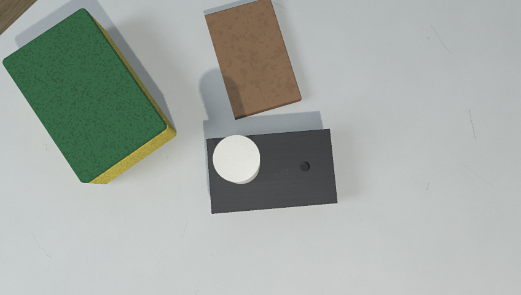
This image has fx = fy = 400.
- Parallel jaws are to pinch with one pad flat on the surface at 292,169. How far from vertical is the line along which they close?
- 0 degrees
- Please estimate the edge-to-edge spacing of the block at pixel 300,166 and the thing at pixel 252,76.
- 16 millimeters
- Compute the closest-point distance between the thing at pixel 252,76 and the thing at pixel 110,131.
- 47 millimeters
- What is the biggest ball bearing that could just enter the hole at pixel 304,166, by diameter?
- 7 millimeters
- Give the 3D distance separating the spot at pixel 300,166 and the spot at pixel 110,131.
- 138 millimeters
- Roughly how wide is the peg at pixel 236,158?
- 27 millimeters
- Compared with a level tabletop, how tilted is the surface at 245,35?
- 0 degrees
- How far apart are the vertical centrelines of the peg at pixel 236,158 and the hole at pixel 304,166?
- 46 millimeters
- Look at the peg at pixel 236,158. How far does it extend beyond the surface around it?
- 59 millimeters
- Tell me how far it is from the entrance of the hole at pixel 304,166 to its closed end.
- 8 millimeters
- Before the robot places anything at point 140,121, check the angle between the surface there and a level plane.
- 0 degrees
